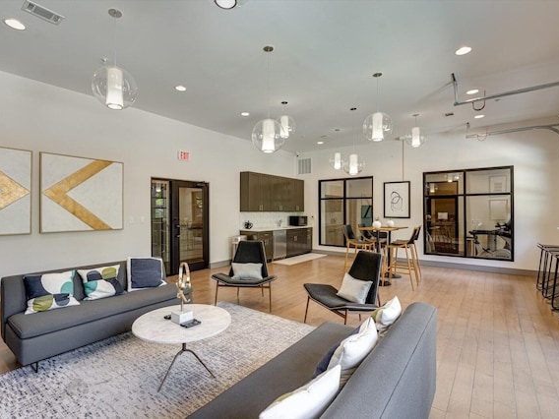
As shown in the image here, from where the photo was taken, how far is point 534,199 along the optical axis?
6490mm

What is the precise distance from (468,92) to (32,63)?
6.39 meters

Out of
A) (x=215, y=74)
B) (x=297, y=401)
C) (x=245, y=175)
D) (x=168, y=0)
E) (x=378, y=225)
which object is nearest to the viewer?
(x=297, y=401)

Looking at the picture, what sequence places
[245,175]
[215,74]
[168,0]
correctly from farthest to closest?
[245,175] → [215,74] → [168,0]

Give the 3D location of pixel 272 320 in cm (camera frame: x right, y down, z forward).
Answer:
(-10, 142, 375)

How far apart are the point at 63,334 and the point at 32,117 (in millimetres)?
3359

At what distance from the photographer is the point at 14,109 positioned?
3.94m

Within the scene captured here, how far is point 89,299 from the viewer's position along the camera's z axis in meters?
3.13

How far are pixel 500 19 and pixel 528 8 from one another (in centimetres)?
21

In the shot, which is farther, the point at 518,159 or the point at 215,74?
the point at 518,159

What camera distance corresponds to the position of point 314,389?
1.09 metres

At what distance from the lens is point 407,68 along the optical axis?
399 cm

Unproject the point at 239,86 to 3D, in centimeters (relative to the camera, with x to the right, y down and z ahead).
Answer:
(-62, -189, 444)

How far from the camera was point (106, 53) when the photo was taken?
344 cm

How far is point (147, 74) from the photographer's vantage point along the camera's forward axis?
4.01m

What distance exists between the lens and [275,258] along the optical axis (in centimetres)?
799

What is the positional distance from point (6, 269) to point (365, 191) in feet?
26.8

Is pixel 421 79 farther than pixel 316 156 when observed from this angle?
No

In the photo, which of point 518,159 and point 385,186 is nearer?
point 518,159

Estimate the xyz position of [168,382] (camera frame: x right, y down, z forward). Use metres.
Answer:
(-0.92, 1.43, 2.38)

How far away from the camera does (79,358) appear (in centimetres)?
271

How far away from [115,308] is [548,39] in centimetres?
554

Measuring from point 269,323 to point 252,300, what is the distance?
101 cm
